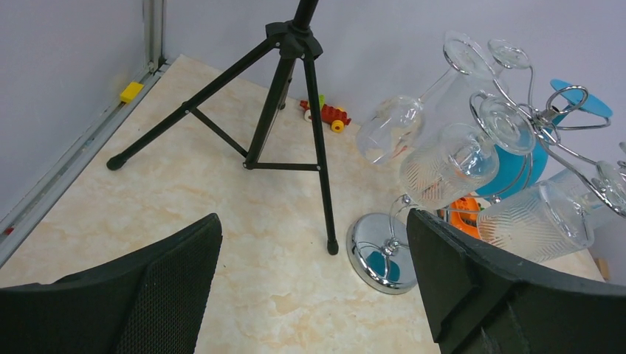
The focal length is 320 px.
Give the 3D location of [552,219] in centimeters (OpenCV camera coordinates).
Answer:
(20.0, 3.6, 26.9)

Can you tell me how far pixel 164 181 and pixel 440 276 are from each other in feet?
1.54

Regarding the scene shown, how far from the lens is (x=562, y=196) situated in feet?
0.90

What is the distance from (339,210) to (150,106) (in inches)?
15.22

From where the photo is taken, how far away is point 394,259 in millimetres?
535

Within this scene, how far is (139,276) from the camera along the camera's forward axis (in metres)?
0.08

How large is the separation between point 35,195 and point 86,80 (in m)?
0.18

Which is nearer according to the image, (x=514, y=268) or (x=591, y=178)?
(x=514, y=268)

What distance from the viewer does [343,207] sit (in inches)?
23.33

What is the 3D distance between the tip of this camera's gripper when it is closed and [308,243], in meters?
0.38

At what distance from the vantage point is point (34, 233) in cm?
38.0

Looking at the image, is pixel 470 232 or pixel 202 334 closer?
pixel 202 334

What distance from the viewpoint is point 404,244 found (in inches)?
21.20

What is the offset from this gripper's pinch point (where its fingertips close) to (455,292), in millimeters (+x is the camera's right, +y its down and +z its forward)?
(43, 16, -51)

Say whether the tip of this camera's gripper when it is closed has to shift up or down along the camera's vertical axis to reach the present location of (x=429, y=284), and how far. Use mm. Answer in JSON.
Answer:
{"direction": "down", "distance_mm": 21}

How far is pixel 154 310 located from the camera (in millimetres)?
87

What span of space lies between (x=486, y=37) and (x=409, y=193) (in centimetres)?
46.2

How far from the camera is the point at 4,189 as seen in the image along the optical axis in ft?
1.30

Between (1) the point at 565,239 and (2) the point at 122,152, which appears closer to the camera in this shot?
(1) the point at 565,239

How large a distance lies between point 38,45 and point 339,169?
486mm

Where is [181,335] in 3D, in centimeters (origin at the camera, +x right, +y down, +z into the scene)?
(-4.5, 5.2, 10.4)

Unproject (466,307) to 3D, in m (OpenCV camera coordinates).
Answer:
(0.043, 0.038, 0.091)

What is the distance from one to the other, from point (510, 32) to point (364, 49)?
0.887 feet

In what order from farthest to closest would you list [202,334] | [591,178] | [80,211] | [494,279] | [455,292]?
[80,211] > [202,334] > [591,178] > [455,292] > [494,279]

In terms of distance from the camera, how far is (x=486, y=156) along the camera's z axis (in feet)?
0.91

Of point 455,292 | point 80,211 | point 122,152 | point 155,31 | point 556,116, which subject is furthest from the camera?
point 155,31

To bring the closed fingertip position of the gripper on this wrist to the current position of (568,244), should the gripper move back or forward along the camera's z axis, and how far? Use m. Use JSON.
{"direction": "forward", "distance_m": 0.119}
